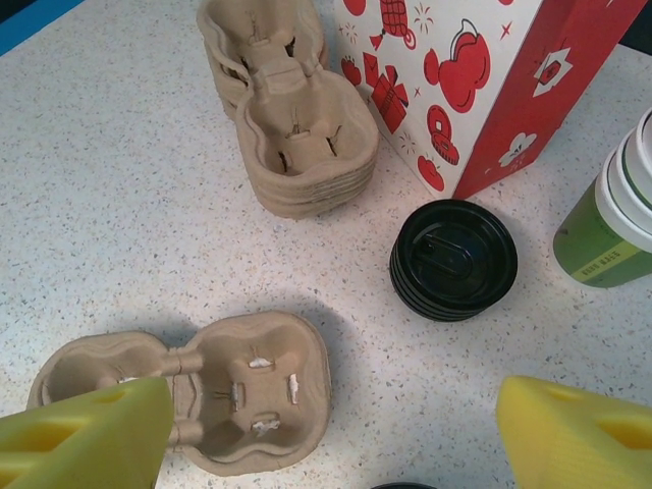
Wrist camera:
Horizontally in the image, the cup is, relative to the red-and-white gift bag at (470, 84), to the right.
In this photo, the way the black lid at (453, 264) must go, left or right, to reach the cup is right.
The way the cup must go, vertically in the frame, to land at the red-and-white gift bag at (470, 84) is up.
